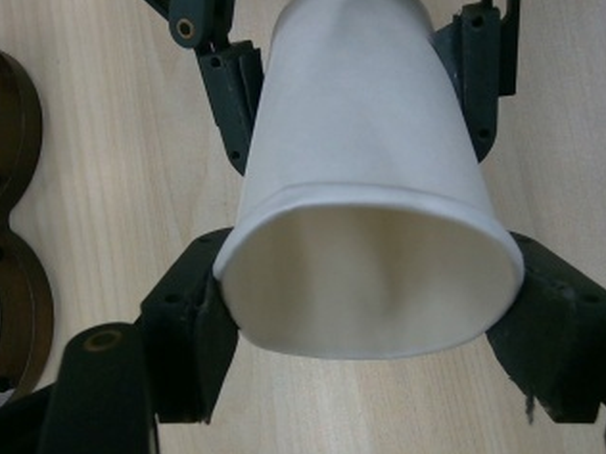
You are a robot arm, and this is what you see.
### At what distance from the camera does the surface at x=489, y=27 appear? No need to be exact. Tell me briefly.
Approximately 95mm.

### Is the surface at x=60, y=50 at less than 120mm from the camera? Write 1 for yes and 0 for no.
0

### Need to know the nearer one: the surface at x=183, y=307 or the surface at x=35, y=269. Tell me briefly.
The surface at x=183, y=307 is in front.

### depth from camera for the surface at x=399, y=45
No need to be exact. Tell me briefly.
The depth is 81mm.

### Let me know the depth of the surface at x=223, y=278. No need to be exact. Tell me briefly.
About 77mm from the camera.

